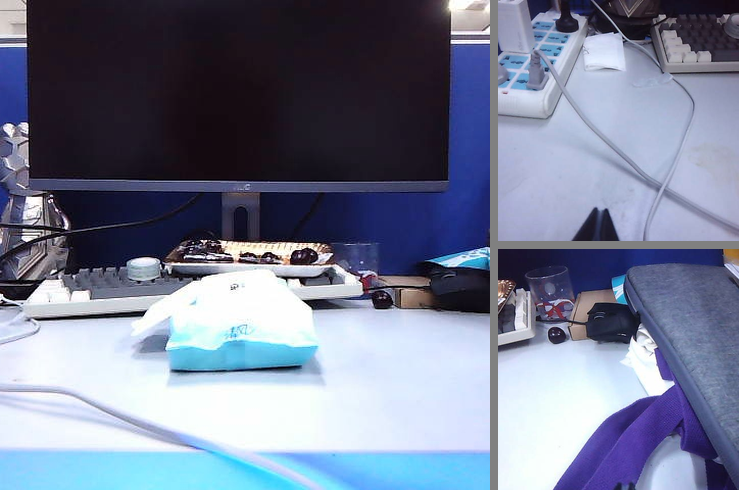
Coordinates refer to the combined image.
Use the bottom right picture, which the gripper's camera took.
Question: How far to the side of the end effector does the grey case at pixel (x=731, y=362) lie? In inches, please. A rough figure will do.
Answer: 3 inches to the right

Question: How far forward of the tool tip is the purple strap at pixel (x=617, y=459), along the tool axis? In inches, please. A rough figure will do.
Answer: 3 inches

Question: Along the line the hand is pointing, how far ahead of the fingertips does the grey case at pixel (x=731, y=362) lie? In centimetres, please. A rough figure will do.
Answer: 14 centimetres

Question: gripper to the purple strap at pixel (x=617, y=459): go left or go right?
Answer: Left

